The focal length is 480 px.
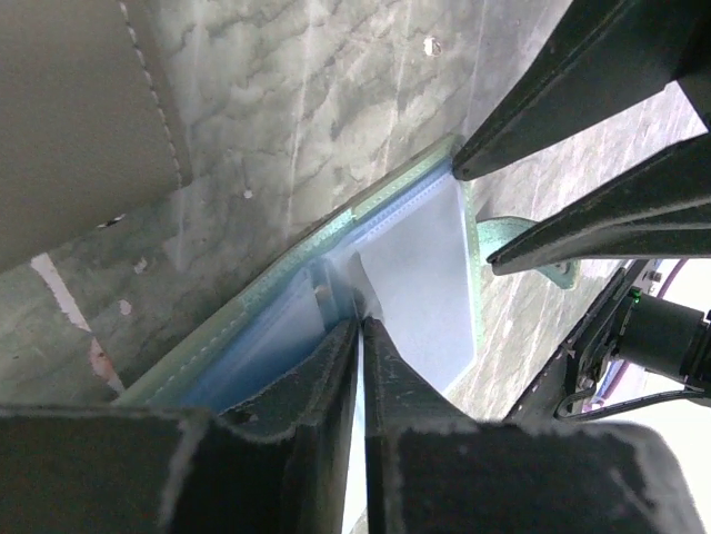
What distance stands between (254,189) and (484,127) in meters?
0.076

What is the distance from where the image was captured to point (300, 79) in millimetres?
115

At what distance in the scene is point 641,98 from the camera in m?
0.150

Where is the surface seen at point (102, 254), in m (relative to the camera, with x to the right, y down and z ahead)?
(-0.049, -0.002, 0.094)

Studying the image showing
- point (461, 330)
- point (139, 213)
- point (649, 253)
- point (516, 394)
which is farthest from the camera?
point (516, 394)

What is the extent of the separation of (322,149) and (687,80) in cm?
12.1

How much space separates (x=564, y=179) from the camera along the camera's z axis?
25.5 centimetres

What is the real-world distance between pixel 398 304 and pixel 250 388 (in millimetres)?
62

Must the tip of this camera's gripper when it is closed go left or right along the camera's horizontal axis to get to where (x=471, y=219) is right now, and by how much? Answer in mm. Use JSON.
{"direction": "right", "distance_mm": 45}

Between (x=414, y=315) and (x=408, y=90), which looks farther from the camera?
(x=414, y=315)

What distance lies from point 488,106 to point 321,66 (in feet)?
0.277

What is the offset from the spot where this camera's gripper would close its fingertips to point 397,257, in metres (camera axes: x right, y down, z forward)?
(0.013, -0.021, 0.008)

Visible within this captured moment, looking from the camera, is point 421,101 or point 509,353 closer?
point 421,101

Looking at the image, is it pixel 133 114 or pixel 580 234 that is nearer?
pixel 133 114

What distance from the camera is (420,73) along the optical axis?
0.146 metres

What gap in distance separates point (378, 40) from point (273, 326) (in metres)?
0.081

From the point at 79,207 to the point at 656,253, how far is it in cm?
14.9

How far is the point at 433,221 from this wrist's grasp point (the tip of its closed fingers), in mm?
47

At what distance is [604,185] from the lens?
4.66 inches

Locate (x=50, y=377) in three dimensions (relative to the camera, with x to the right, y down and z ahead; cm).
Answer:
(-5.9, 2.1, 9.4)

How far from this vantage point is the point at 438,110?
0.157 meters

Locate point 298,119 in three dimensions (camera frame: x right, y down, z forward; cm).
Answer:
(-1.4, -3.6, 11.8)

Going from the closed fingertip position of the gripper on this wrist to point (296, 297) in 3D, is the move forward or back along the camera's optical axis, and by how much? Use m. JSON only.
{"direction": "back", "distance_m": 0.020}

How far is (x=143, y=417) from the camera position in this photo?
0.113ft

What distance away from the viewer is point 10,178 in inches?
2.60

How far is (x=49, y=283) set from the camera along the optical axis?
89 mm

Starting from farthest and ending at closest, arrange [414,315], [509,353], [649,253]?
[509,353] > [414,315] > [649,253]
